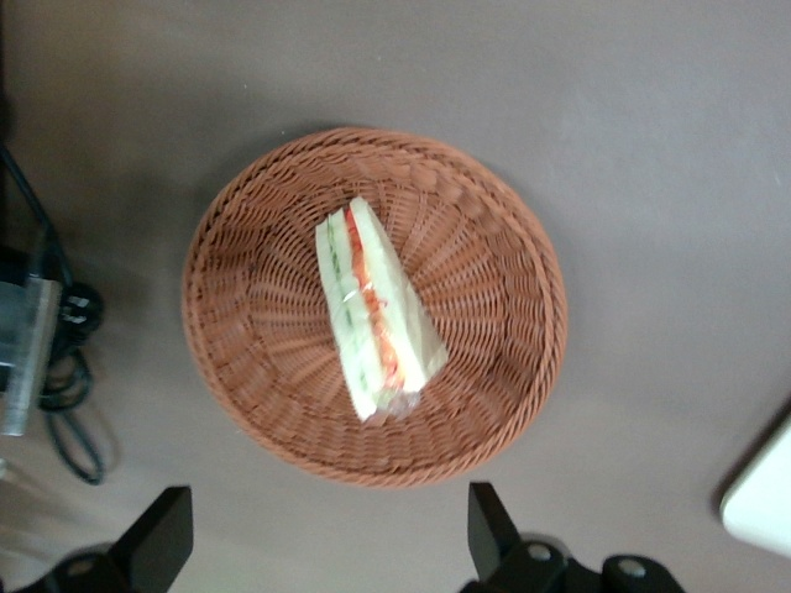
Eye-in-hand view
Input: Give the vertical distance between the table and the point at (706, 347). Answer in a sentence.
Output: It's 0.0 cm up.
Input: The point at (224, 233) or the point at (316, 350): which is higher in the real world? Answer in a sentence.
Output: The point at (224, 233) is higher.
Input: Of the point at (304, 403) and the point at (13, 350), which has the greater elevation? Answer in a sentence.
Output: The point at (13, 350) is higher.
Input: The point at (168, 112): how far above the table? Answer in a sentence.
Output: It's 0.0 cm up.
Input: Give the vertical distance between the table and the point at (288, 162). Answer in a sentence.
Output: It's 5.6 cm up.
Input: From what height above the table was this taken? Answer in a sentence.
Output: The camera is at 38.2 cm.
